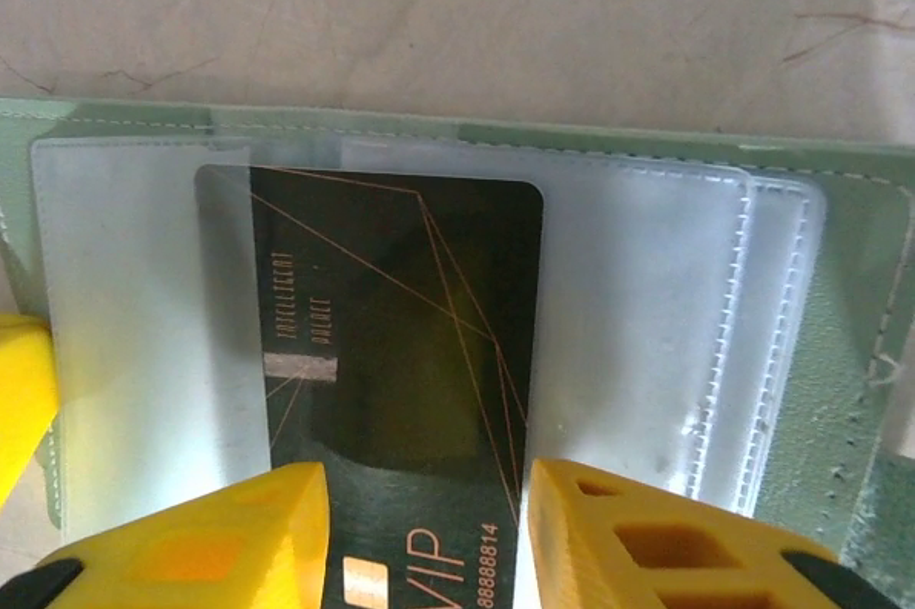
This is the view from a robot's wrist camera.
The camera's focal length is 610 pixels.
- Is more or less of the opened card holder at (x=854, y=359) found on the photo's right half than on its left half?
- more
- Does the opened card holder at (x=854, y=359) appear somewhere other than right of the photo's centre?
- no
